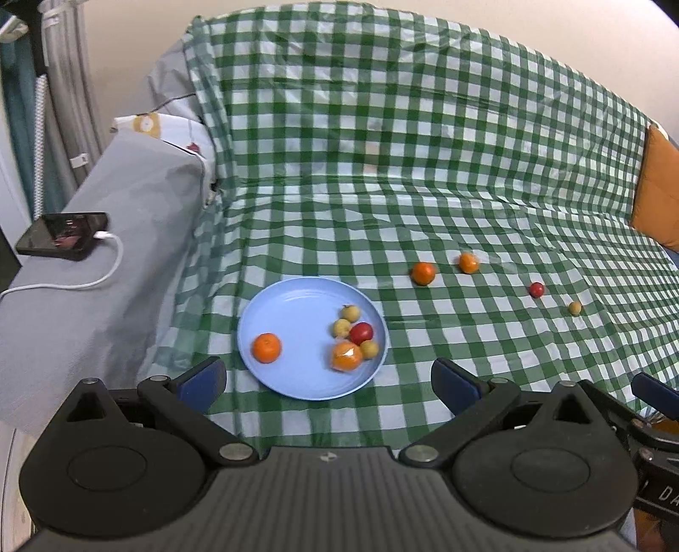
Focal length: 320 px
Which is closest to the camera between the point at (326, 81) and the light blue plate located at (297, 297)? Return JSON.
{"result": "light blue plate located at (297, 297)"}

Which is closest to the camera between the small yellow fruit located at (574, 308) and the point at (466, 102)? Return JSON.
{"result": "small yellow fruit located at (574, 308)"}

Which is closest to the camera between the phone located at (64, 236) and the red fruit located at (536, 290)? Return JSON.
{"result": "phone"}

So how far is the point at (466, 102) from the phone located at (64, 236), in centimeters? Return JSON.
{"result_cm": 80.9}

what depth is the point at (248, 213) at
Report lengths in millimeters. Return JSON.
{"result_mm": 596}

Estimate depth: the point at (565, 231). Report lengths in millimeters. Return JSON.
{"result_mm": 666}

